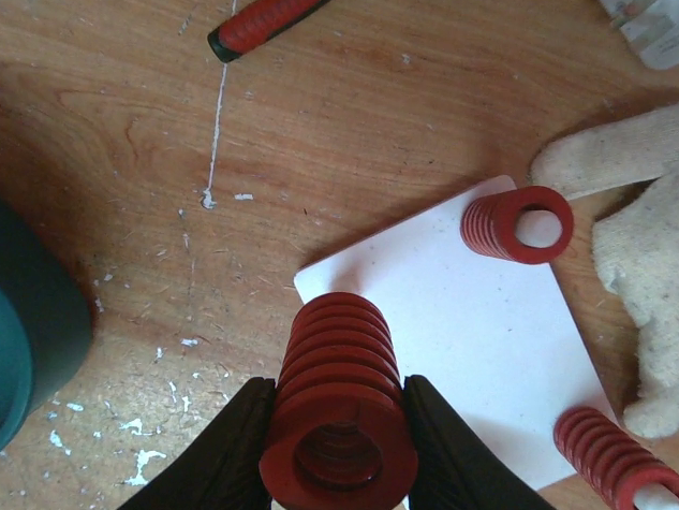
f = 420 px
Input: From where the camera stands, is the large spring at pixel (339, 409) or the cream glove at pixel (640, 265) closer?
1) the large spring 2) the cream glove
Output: 1) the large spring
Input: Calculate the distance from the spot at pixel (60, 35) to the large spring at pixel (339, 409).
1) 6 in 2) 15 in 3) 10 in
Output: 3) 10 in
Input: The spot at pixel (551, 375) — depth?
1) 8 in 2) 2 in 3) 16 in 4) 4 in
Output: 1) 8 in
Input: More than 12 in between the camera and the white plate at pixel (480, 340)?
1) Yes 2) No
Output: 2) No
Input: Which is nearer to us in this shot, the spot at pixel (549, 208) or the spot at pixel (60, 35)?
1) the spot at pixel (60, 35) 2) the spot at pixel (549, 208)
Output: 2) the spot at pixel (549, 208)
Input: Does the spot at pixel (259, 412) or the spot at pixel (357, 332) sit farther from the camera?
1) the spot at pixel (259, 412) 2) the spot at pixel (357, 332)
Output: 2) the spot at pixel (357, 332)
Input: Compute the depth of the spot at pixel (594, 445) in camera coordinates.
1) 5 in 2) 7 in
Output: 2) 7 in
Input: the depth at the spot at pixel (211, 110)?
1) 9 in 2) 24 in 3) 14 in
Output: 1) 9 in
